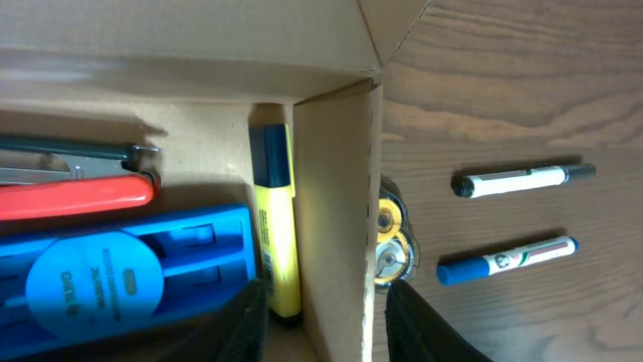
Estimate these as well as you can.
Trimming the image from the bottom edge upward, which of the blue-capped whiteboard marker seen at (476,267) or the yellow highlighter seen at (271,147) stays visible longer?
Answer: The yellow highlighter
The blue-capped whiteboard marker seen at (476,267) should sit in the middle of the final image. Adding canvas is not allowed, only trimming: which side, left or right?
Answer: Left
A tool is carried from the yellow highlighter seen at (271,147) straight over to the blue-capped whiteboard marker seen at (476,267). Does it head left or right in the picture?
Answer: Right
